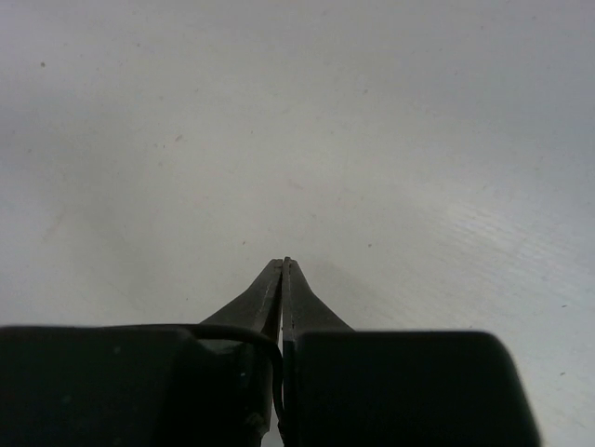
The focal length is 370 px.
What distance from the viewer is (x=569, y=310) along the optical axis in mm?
171

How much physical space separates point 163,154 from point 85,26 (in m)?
0.207

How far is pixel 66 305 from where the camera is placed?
0.239 m

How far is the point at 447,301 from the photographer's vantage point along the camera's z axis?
0.609 feet

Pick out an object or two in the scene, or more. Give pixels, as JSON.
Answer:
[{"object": "thin dark cord", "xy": [277, 368]}]

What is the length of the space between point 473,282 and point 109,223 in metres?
0.237

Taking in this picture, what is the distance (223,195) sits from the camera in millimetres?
243

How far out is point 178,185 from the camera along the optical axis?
255 mm

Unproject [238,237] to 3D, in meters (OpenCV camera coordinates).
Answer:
(-0.037, 0.005, 0.229)

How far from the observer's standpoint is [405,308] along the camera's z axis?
0.621 feet

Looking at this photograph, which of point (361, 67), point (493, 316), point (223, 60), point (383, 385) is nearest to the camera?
point (383, 385)

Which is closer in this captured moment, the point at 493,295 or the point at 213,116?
the point at 493,295

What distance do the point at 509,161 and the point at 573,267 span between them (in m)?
0.066

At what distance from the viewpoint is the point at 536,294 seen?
0.177 metres

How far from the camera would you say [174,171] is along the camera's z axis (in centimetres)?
26.1

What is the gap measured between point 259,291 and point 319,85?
0.197 m

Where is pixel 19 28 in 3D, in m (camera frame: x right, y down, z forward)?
(-0.301, -0.216, 0.389)

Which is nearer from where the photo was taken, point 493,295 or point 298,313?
point 298,313
